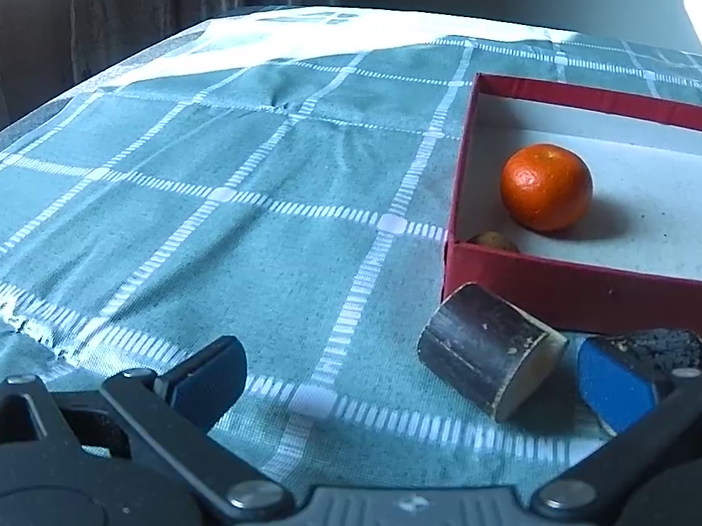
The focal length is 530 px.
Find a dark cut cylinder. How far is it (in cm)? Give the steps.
Position in the image: (481, 345)
Edges: (438, 308), (539, 386)
Span in pixels = sqrt((539 - 438)^2 + (386 - 308)^2) = 128 px
Actual span: about 3.9 cm
Depth = focal length * actual span / span in pixels = 530 * 3.9 / 128 = 16.1 cm
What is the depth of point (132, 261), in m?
0.209
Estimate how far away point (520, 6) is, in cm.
116.5
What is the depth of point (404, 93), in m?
0.389
